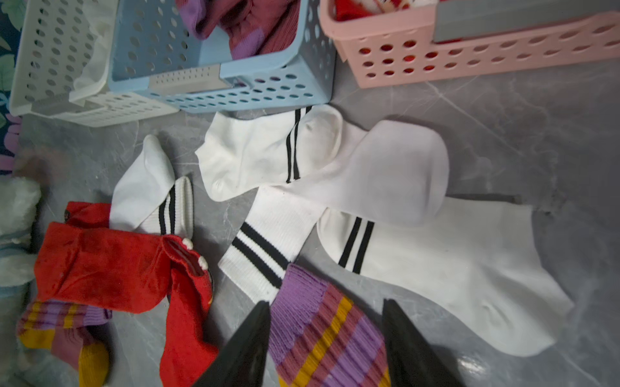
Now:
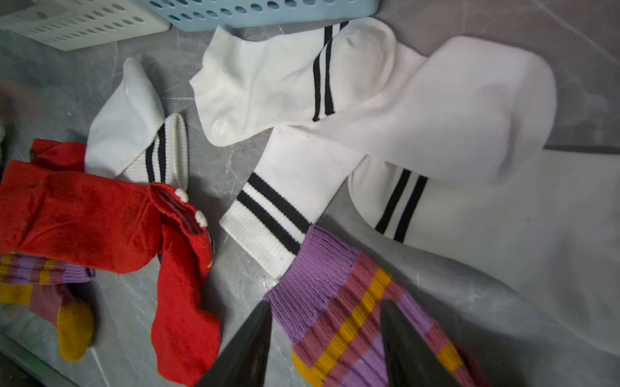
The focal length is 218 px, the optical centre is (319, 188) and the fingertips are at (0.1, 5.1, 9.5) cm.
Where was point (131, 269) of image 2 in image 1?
[145, 308]
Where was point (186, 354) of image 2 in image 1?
[190, 383]
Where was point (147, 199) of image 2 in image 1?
[160, 248]
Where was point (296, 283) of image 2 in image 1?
[279, 313]
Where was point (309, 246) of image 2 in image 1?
[288, 281]
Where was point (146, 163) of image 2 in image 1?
[159, 217]
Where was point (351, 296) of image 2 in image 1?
[322, 321]
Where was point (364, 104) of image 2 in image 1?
[322, 170]
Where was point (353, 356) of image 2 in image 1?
[323, 372]
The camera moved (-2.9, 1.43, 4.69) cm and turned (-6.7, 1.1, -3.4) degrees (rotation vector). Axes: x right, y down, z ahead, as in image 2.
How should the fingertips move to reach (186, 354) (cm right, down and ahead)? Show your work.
Same point in image 1: (190, 383)
Lens distortion: small, but non-square pixels can throw off triangulation
Depth by eye ≈ 19.5 cm
Right of the camera ≈ -12.0 cm
Down from the camera ≈ 14.0 cm
Offset = (right, down, depth) - fingertips = (-12.0, 14.0, 19.5) - (0.1, 5.1, 9.5) = (-12.1, 8.9, 10.0) cm
Between the fingers? no
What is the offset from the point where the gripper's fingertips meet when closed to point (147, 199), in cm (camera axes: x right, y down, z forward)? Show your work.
Same point in image 1: (160, 248)
Lens distortion: small, but non-square pixels can throw off triangulation
Depth by eye ≈ 19.9 cm
Right of the camera = (x - centre x) × depth / focal length = (147 - 319) × 19.9 / 218 = -15.7 cm
Down from the camera = (y - centre y) × depth / focal length = (199 - 188) × 19.9 / 218 = 1.0 cm
Offset = (right, down, depth) - fingertips = (-15.7, 1.0, 19.9) - (0.1, 5.1, 9.5) = (-15.8, -4.1, 10.4) cm
Between the fingers? no
